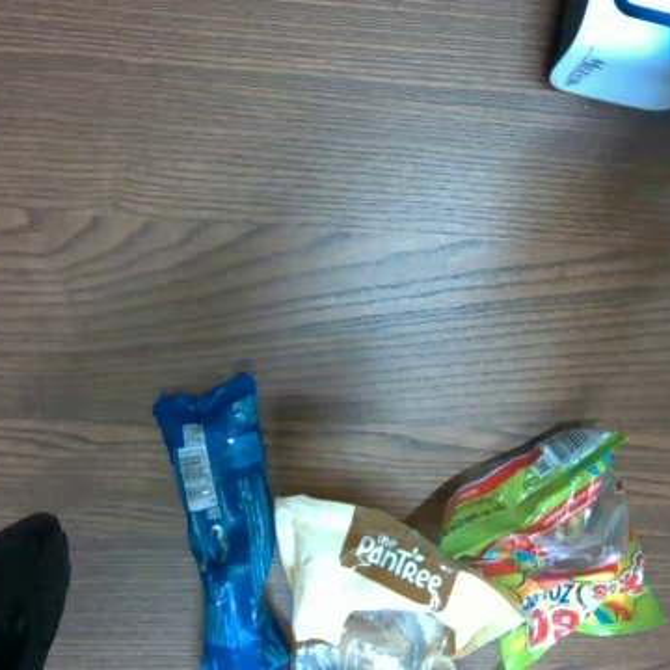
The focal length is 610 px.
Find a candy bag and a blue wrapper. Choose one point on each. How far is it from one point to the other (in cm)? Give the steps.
Candy bag: pixel (536, 520), depth ≈ 36.6 cm
Blue wrapper: pixel (207, 421), depth ≈ 34.7 cm
Difference across the image ≈ 20.4 cm
Depth difference = 36.6 - 34.7 = 1.9 cm
Distance = √(difference across the image² + depth difference²) = √(20.4² + 1.9²) = 20.5 cm
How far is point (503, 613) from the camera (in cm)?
35.8
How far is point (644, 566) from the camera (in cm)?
41.5
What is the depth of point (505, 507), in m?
0.370
